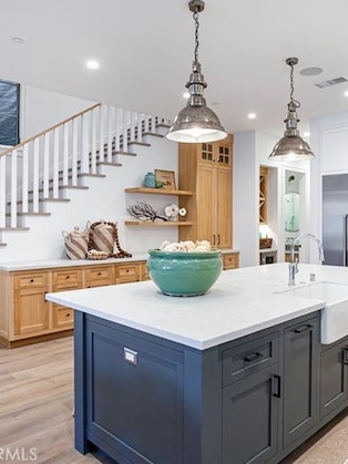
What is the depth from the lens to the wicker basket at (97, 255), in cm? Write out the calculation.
Opposite edges: (86, 254), (109, 254)
Real span across the line of sight ≈ 28.4 cm
Span in pixels = 109 - 86 = 23 px
Focal length ≈ 390 px
Depth = focal length · real span / span in pixels = 390 · 28.4 / 23 = 481.6 cm
